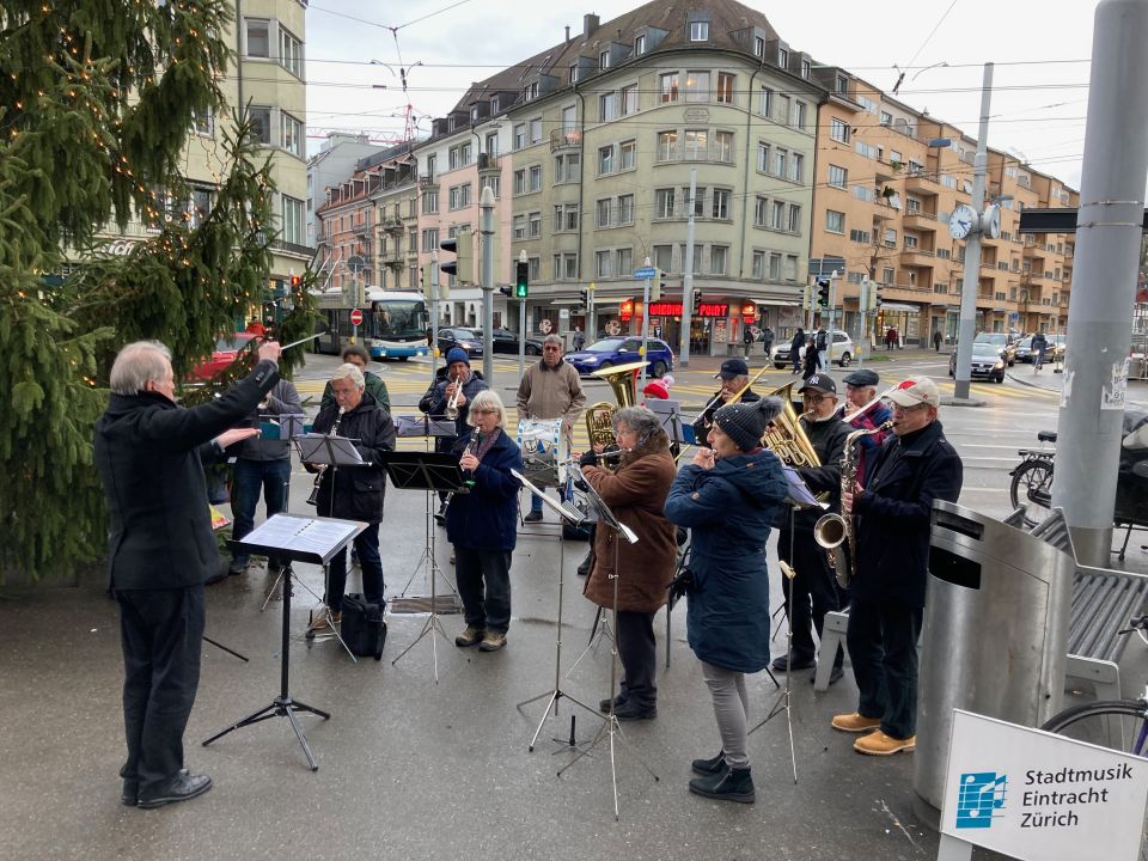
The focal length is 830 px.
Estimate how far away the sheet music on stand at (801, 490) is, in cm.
436.3
